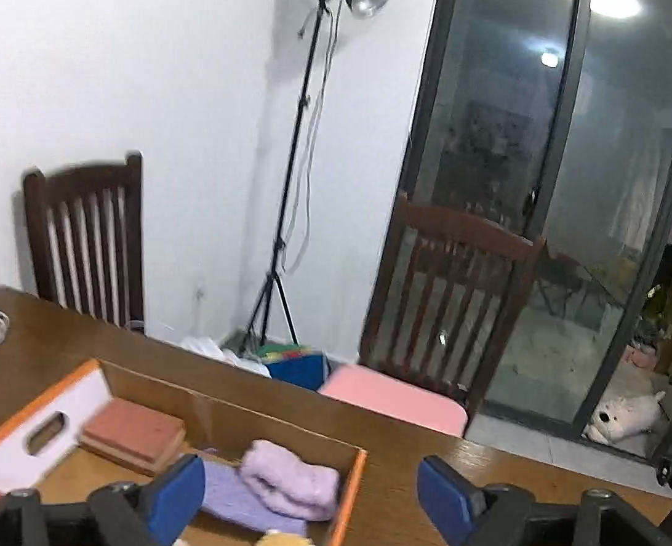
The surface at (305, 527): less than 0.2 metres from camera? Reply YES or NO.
NO

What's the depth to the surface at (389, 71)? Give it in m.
1.66 metres

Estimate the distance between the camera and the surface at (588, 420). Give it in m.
1.86 metres

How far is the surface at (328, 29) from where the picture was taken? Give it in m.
1.61 metres

